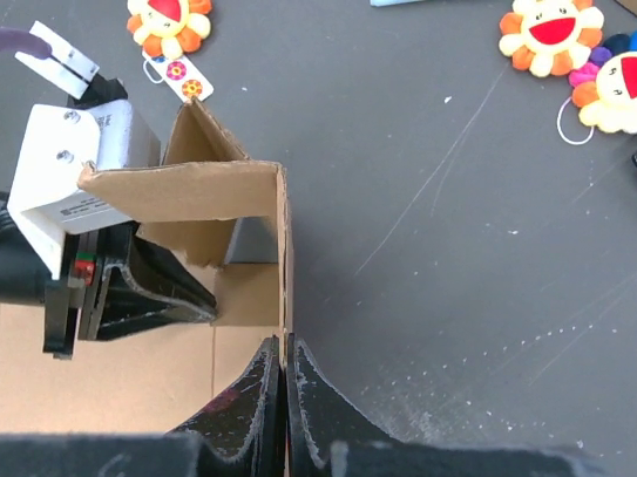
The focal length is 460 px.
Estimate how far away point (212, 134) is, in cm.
19.0
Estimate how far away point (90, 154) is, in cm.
16.0
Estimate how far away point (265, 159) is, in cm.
36.4
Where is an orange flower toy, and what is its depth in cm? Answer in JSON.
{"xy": [170, 28], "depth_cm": 36.3}
